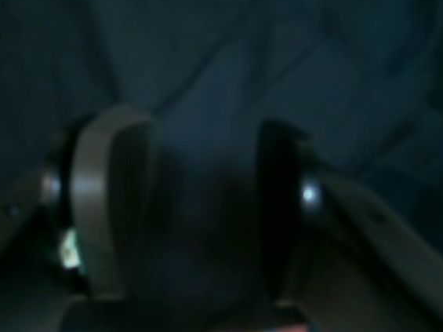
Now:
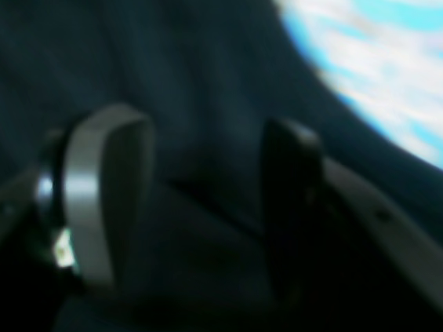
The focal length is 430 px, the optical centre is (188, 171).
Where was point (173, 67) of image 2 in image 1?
[398, 162]
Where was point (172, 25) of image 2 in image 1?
[412, 112]
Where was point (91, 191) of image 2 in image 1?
moved
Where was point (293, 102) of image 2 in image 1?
out of view
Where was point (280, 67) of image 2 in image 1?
out of view
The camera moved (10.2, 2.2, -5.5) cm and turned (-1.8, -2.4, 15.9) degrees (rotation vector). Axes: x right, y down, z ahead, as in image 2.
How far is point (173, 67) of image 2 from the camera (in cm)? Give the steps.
In image 1: (398, 162)
Lens distortion: small
Corrected for the turn = (398, 162) rotated by (1.8, 2.4, -15.9) degrees = (409, 87)
Disparity in x = 409 - 173 = 236 px
Pixels from centre = 409 - 188 = 221 px
Depth = (focal length * move right - pixels from centre * move ahead) / disparity = (430 * 10.2 - 221 * (-5.5)) / 236 = (4386 - (-1215.5)) / 236 = 5601.5 / 236 = 23.7 cm
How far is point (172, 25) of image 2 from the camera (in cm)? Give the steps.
In image 1: (412, 112)
Lens distortion: small
Corrected for the turn = (412, 112) rotated by (1.8, 2.4, -15.9) degrees = (409, 33)
Disparity in x = 409 - 172 = 237 px
Pixels from centre = 409 - 188 = 221 px
Depth = (focal length * move right - pixels from centre * move ahead) / disparity = (430 * 10.2 - 221 * (-5.5)) / 237 = (4386 - (-1215.5)) / 237 = 5601.5 / 237 = 23.6 cm
